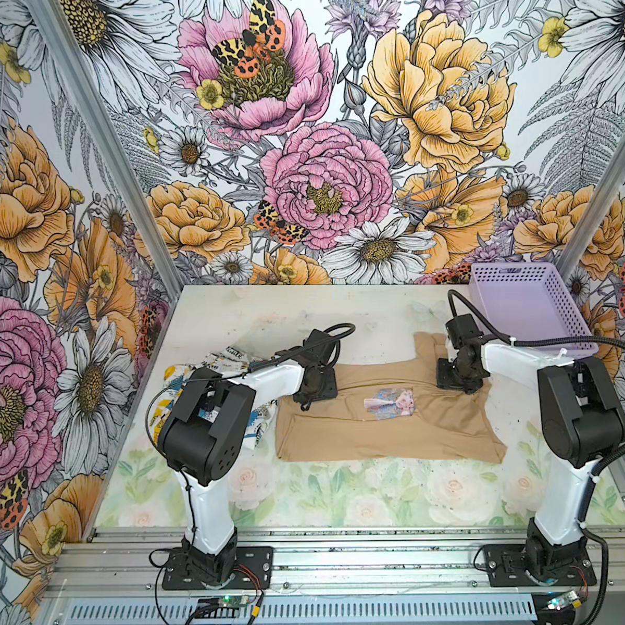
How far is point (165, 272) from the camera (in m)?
1.200
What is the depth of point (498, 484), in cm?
86.3
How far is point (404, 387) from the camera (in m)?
0.998
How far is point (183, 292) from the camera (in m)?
1.237
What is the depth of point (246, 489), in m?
0.851
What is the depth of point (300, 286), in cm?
127.8
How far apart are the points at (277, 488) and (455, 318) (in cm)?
53.0
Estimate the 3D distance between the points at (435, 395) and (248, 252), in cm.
67.6
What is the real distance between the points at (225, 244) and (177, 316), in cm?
25.6
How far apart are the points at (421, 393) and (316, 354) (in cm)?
33.9
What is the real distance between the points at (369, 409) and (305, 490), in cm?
23.8
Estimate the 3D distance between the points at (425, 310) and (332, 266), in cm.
31.5
